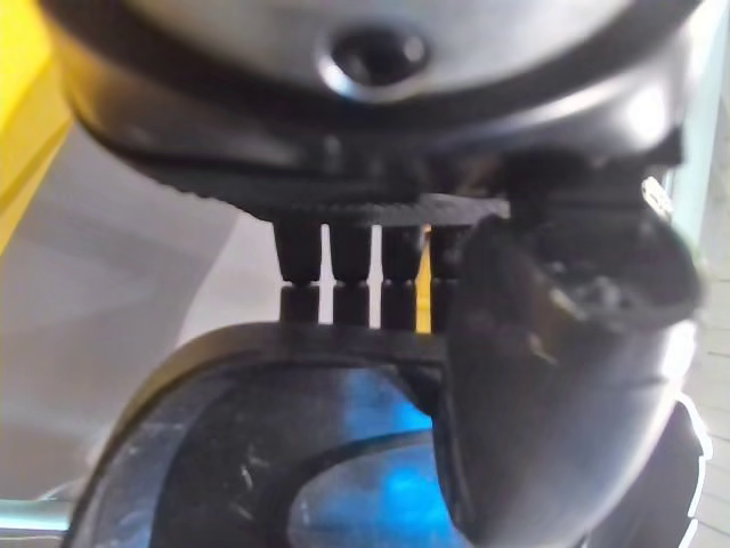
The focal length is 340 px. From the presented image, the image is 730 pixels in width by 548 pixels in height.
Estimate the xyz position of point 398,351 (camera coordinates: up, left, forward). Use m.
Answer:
(-0.012, -0.004, 0.076)

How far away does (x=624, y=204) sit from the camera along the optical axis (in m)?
0.049

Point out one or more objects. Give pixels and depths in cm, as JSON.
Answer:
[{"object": "housing", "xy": [229, 458], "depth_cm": 7.8}]

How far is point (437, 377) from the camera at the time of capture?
0.072m

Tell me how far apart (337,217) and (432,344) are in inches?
1.39

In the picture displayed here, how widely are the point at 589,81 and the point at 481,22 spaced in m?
0.015

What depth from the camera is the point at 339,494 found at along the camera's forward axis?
8.3 centimetres

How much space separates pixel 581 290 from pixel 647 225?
0.015 m

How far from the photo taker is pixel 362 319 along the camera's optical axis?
0.120 metres

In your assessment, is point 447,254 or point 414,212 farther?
point 447,254

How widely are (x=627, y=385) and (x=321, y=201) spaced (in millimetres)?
53

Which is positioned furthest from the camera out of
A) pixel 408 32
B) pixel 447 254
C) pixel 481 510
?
pixel 447 254

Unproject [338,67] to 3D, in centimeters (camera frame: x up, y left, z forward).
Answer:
(2.8, 0.5, 4.2)

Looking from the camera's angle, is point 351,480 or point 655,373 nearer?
point 655,373

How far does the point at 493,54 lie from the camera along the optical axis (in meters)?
0.041

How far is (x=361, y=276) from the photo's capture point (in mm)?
121

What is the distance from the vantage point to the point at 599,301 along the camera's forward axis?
43 mm

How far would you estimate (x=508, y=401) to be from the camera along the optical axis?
0.053m
